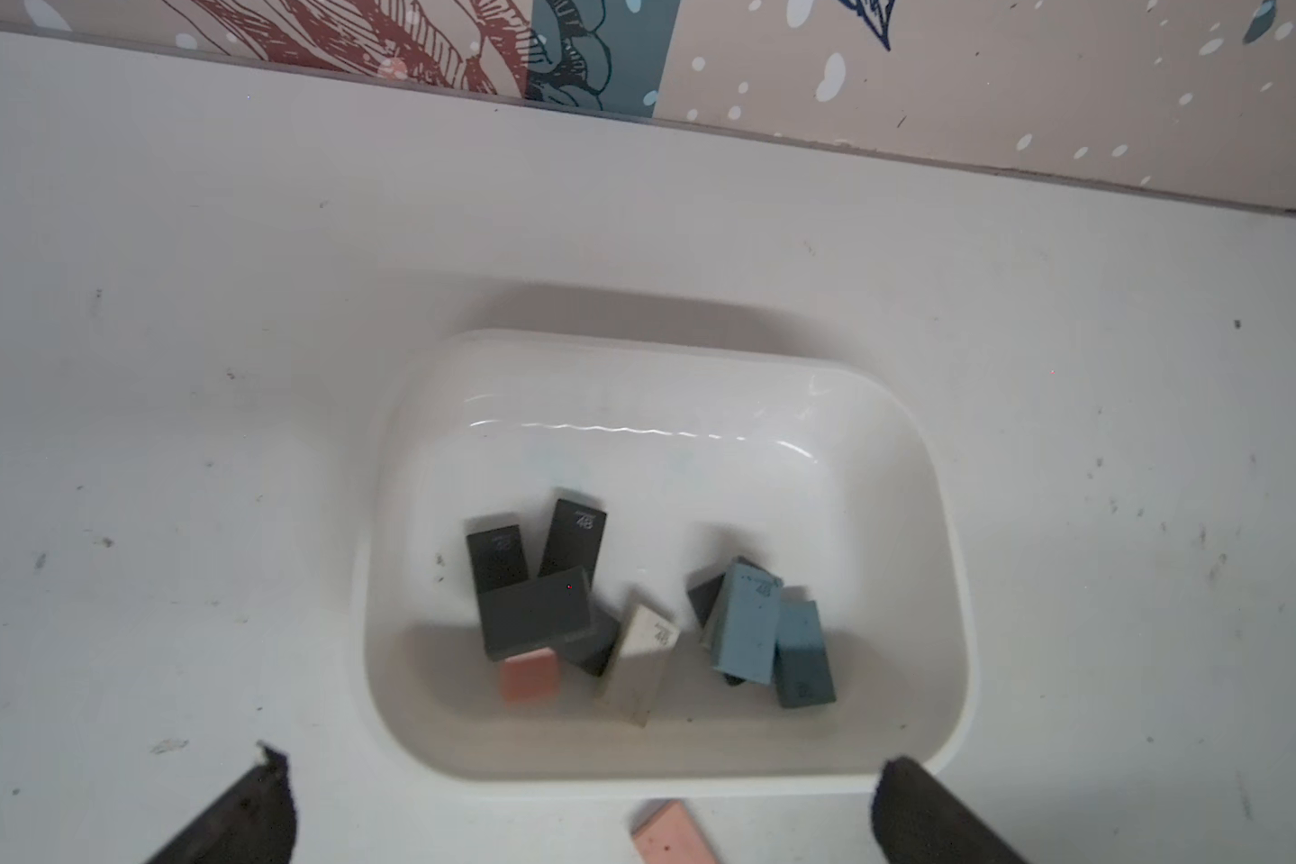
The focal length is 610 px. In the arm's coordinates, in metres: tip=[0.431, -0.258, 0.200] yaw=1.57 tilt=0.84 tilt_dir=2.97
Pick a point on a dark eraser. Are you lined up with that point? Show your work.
Dark eraser: pixel (536, 620)
Where the gripper would land if it went straight down: (497, 719)
Error right in the picture ≈ 0.011 m
Error up in the picture ≈ 0.036 m
Picture right, in the arm's axes = (cos(yaw), sin(yaw)) = (cos(1.57), sin(1.57)) = (0.001, 1.000)
Picture up, in the arm's axes = (-sin(yaw), cos(yaw)) = (-1.000, 0.001)
Move = error right × picture right + error up × picture up = 0.011 × (0.001, 1.000) + 0.036 × (-1.000, 0.001) = (-0.036, 0.011) m
New position = tip + move = (0.431, -0.258) + (-0.036, 0.011) = (0.395, -0.247) m
Length of the move = √((-0.036)² + 0.011²) = 0.038 m
Lined up (within 0.02 m)? 0.038 ≥ 0.02, so no
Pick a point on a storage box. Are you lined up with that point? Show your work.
Storage box: pixel (652, 384)
Where the gripper would land if it went straight down: (497, 719)
Error right in the picture ≈ 0.063 m
Error up in the picture ≈ 0.136 m
Picture right, in the arm's axes = (cos(yaw), sin(yaw)) = (cos(1.57), sin(1.57)) = (0.001, 1.000)
Picture up, in the arm's axes = (-sin(yaw), cos(yaw)) = (-1.000, 0.001)
Move = error right × picture right + error up × picture up = 0.063 × (0.001, 1.000) + 0.136 × (-1.000, 0.001) = (-0.136, 0.063) m
New position = tip + move = (0.431, -0.258) + (-0.136, 0.063) = (0.295, -0.195) m
Length of the move = √((-0.136)² + 0.063²) = 0.150 m
Lined up (within 0.02 m)? 0.150 ≥ 0.02, so no
